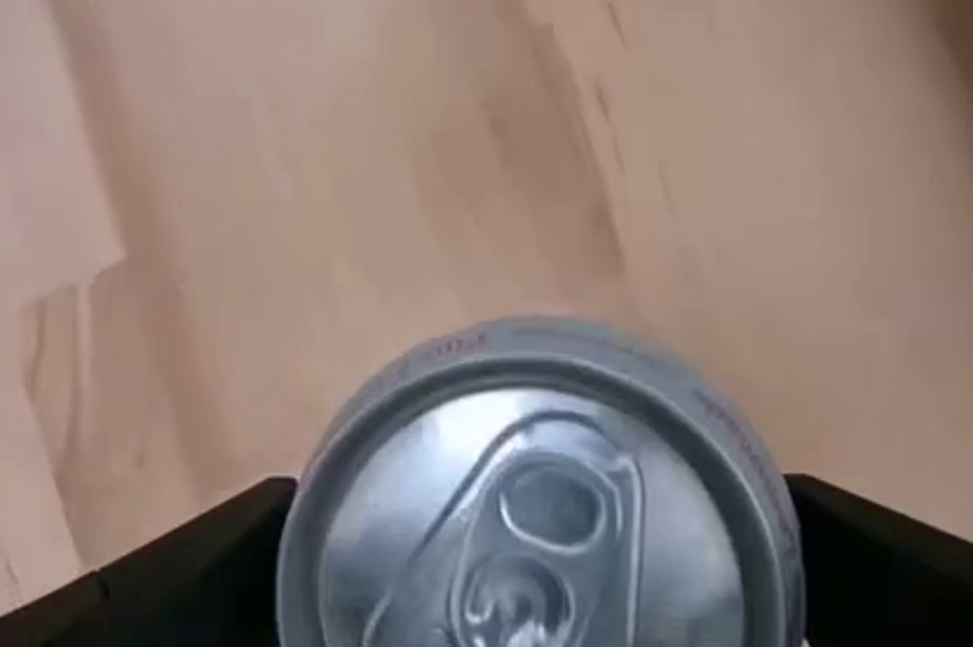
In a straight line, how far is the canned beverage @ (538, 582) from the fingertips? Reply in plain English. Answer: From the end effector fingertips to the canned beverage @ (538, 582) it is 2.8 centimetres.
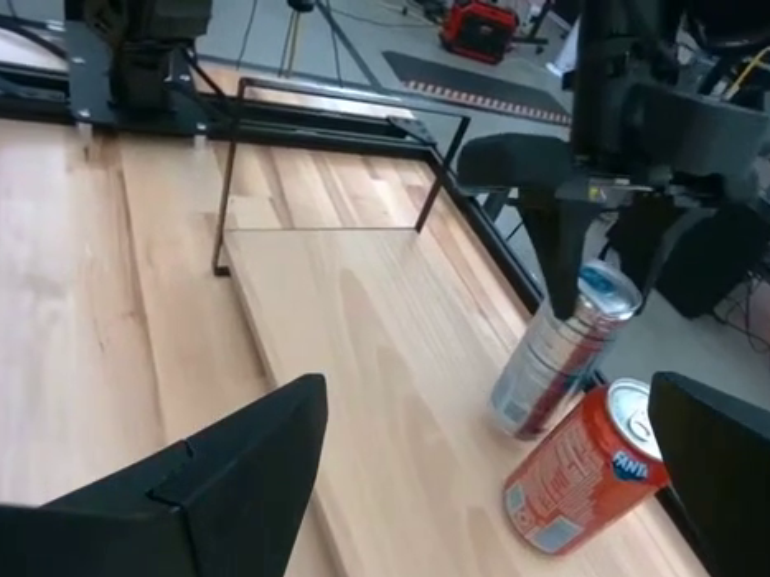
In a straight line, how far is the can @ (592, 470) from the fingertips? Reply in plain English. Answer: From the end effector fingertips to the can @ (592, 470) it is 21.5 centimetres.
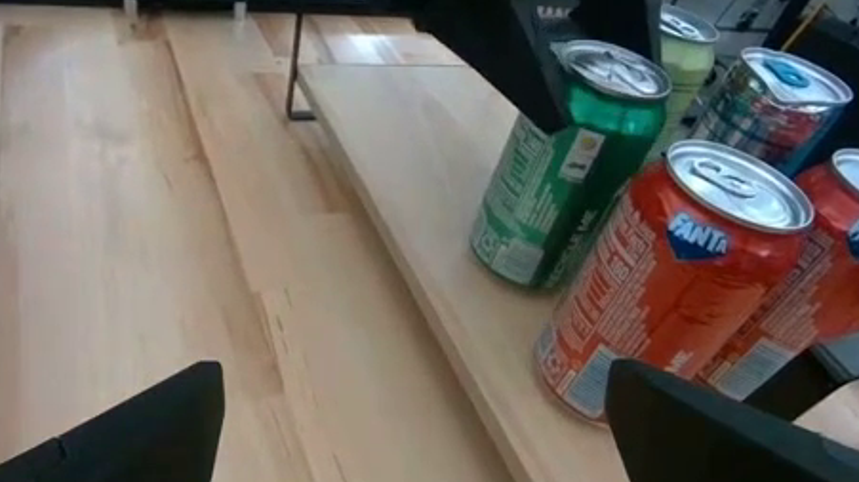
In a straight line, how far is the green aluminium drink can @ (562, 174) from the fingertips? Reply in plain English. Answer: From the end effector fingertips to the green aluminium drink can @ (562, 174) it is 21.1 centimetres.
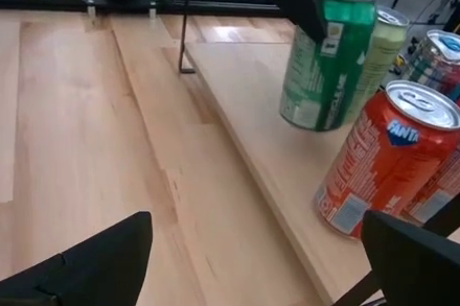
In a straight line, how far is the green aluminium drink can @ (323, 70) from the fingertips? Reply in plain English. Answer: From the end effector fingertips to the green aluminium drink can @ (323, 70) it is 20.7 centimetres.
